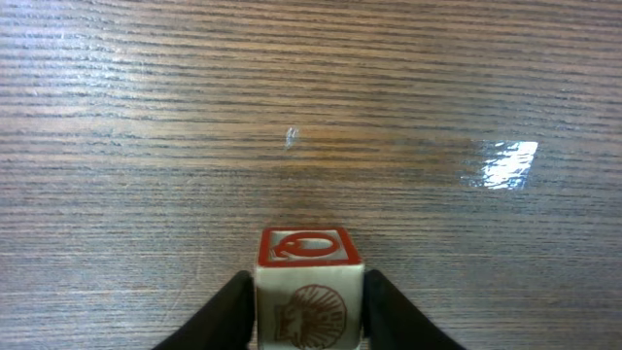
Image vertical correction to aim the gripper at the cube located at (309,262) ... up
